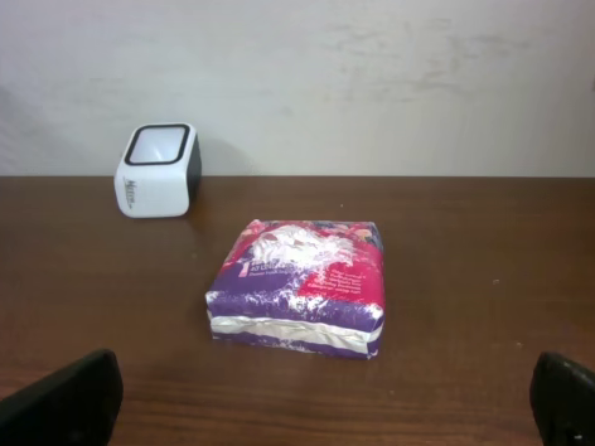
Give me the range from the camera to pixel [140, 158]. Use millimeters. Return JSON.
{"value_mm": 535}
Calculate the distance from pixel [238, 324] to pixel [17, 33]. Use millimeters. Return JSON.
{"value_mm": 551}
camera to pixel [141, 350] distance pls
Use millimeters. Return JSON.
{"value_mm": 335}
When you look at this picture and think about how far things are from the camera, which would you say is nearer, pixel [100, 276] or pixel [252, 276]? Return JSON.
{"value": "pixel [252, 276]"}
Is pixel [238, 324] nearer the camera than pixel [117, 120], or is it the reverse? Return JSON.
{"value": "pixel [238, 324]"}
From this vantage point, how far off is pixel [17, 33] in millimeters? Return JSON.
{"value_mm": 583}
